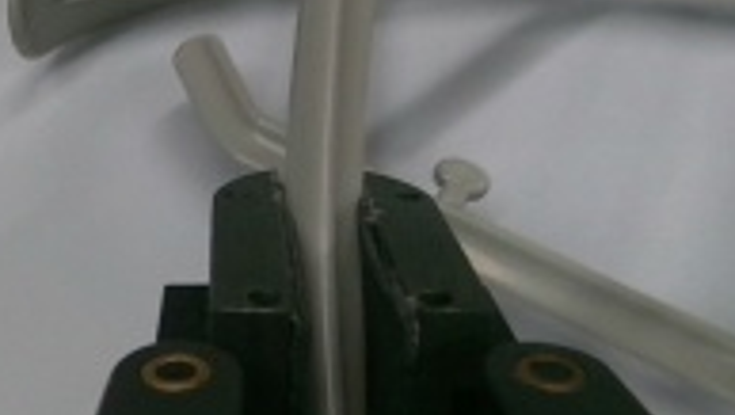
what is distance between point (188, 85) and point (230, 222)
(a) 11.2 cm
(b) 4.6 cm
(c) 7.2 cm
c
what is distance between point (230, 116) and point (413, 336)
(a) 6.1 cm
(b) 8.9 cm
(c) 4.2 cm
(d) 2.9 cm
b
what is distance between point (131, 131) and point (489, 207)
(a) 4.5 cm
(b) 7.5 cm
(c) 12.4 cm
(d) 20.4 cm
b
